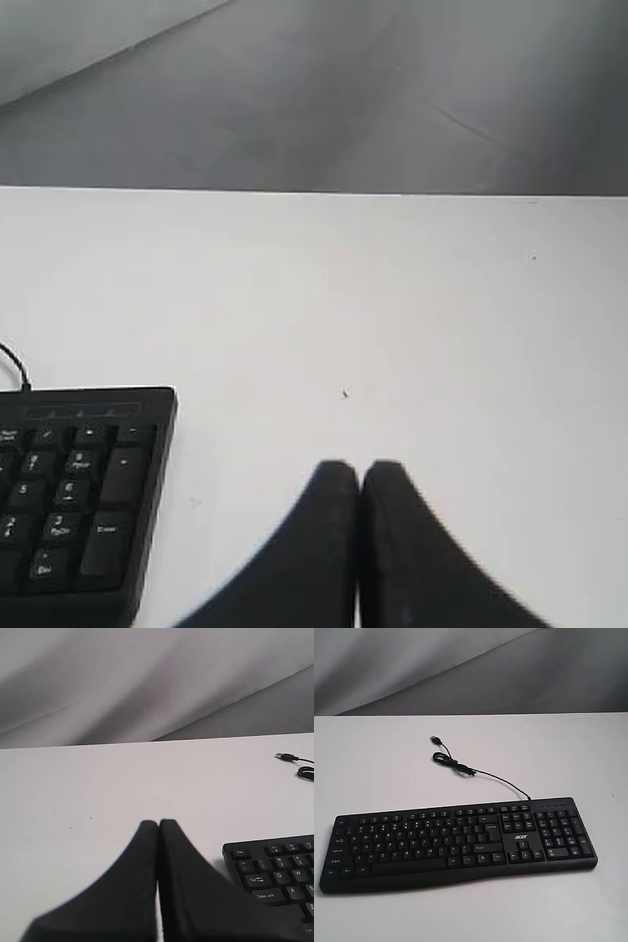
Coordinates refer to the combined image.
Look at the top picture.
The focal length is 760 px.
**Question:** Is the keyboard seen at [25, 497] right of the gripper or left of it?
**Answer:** left

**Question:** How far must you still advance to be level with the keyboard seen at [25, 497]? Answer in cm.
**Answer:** 18.4

